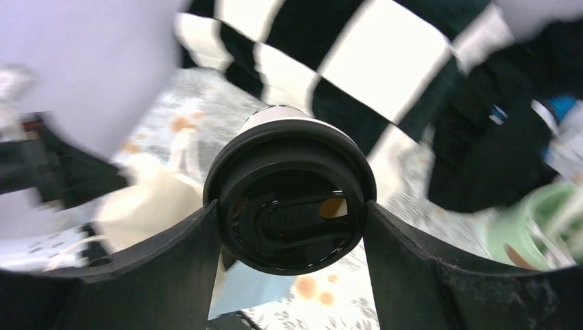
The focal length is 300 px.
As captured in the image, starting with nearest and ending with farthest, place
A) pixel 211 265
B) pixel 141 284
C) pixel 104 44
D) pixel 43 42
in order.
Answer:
pixel 141 284 < pixel 211 265 < pixel 43 42 < pixel 104 44

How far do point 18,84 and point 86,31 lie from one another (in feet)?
1.438

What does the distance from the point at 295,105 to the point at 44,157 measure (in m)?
0.410

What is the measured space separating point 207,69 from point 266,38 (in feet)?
1.023

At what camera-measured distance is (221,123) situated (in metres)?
0.727

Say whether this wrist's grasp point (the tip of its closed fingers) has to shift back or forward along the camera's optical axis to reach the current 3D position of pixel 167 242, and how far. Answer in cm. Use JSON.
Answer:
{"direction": "back", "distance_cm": 5.9}

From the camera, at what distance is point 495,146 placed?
0.450 meters

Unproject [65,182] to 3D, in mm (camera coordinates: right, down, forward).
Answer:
(-264, 16, 340)

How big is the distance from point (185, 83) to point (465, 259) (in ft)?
2.792

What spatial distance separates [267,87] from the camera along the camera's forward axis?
0.618 m

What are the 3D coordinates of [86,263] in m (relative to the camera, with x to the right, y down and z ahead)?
(-0.366, 0.167, 0.517)

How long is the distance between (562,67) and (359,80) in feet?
1.092

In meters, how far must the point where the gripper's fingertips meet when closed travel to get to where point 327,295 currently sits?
0.441

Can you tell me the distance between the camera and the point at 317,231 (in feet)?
0.465

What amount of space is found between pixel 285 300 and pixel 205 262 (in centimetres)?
48.8

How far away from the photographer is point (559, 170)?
19.32 inches

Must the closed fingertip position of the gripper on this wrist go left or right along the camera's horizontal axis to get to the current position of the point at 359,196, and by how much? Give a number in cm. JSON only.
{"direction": "right", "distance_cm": 3.0}

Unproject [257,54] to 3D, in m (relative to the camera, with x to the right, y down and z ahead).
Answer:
(-0.070, -0.216, 0.564)

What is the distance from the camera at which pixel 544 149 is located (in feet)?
1.462

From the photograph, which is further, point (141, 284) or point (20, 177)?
point (20, 177)

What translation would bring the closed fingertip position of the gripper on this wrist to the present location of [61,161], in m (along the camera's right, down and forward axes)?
(-0.262, -0.026, 0.183)

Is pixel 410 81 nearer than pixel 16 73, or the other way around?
pixel 16 73

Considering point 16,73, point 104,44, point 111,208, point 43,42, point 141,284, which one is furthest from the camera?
point 104,44

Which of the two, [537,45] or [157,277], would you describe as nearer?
[157,277]

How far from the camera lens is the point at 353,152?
0.443 ft

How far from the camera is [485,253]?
0.484 meters

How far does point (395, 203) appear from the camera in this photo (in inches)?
21.63
